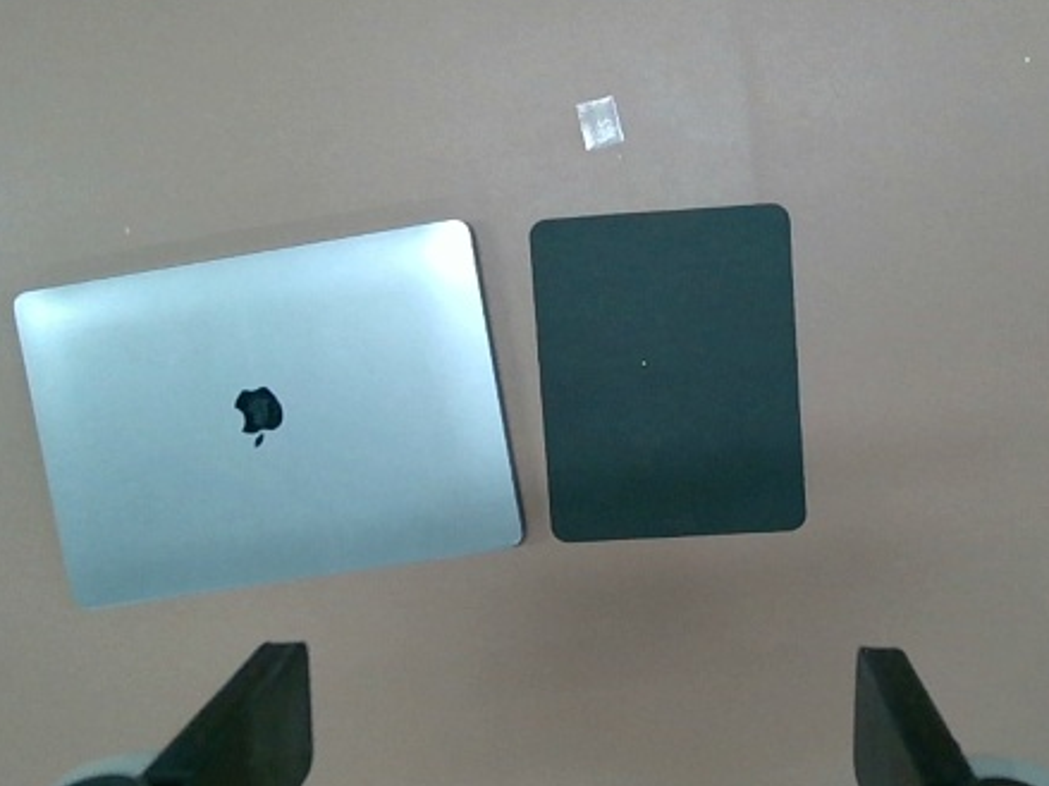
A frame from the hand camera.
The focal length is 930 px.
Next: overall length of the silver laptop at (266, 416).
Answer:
306 mm
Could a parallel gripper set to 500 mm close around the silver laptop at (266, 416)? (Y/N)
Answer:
Y
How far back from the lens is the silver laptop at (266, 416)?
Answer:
594 mm
